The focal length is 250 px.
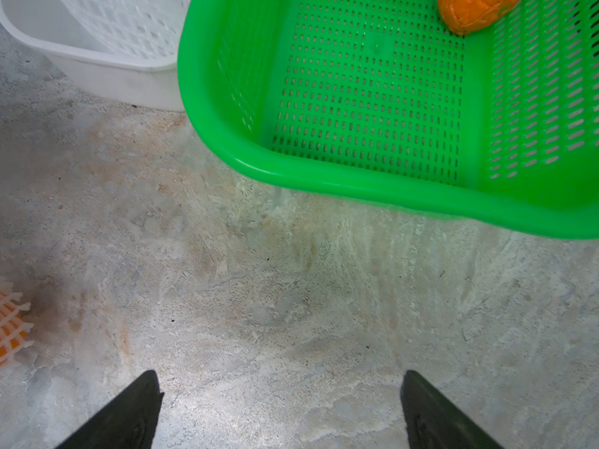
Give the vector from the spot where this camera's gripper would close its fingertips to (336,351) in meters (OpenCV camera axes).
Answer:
(0.037, 0.041, 0.111)

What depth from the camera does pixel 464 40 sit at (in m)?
0.28

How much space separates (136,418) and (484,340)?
25.4 centimetres

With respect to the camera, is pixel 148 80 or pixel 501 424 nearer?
pixel 148 80

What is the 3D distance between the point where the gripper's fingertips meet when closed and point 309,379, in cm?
12.1

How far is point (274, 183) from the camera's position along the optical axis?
130mm

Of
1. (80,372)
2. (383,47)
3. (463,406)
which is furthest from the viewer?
(383,47)

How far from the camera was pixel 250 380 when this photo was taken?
0.19m

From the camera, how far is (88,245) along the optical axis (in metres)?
0.20

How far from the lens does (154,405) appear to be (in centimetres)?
8.2

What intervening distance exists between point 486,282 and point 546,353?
68mm

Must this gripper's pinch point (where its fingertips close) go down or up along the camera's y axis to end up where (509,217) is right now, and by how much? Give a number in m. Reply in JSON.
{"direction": "up", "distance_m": 0.058}

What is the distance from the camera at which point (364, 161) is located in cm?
23.7

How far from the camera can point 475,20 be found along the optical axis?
247mm

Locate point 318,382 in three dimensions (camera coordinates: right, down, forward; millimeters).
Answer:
(15, 117, 196)

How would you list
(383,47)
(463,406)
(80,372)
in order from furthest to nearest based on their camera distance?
(383,47), (463,406), (80,372)

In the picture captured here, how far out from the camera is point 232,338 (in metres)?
0.20

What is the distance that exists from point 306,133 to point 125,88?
0.15 m

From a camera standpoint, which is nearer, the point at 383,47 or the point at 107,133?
the point at 107,133

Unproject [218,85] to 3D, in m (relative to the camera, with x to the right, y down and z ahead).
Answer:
(-0.049, -0.076, 0.150)

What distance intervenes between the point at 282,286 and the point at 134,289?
0.401 ft

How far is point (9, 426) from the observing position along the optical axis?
0.16 metres

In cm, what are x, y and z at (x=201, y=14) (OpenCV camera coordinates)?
(-5.5, -10.9, 14.2)

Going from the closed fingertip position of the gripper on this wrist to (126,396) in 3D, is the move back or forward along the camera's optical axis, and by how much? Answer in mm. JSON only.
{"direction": "back", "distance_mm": 20}

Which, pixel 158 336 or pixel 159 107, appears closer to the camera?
pixel 158 336

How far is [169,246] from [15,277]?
5.00 inches
